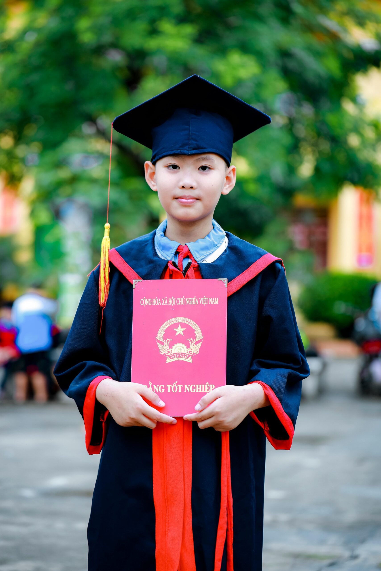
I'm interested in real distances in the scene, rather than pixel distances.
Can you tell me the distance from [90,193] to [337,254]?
45.9 feet

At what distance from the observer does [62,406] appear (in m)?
8.84

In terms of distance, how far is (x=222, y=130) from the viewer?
1985mm

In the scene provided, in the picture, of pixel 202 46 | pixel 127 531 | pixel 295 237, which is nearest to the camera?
pixel 127 531

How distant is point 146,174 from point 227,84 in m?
6.05

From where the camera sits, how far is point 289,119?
10031 millimetres

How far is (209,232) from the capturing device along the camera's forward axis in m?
2.04

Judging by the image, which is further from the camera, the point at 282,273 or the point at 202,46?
the point at 202,46

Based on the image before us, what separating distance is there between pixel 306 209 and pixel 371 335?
13.0m

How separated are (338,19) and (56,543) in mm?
8311

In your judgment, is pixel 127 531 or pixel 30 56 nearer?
pixel 127 531

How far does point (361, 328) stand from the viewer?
9.77 meters

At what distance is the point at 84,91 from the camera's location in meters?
8.73

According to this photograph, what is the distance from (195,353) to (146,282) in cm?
24

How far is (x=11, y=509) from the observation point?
4.14 metres

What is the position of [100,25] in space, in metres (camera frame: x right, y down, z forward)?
(-1.09, -3.15, 8.09)

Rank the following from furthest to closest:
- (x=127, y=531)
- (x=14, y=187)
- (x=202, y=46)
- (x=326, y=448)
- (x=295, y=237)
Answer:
(x=295, y=237)
(x=14, y=187)
(x=202, y=46)
(x=326, y=448)
(x=127, y=531)

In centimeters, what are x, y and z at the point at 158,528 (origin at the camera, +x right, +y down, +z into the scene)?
(-9, 67, 182)

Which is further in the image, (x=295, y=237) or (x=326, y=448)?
(x=295, y=237)

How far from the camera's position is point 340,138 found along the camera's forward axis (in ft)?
33.5

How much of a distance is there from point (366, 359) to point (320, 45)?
4568 mm

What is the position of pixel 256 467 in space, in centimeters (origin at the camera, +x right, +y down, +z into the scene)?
(19, 53, 195)

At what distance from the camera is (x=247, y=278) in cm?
191
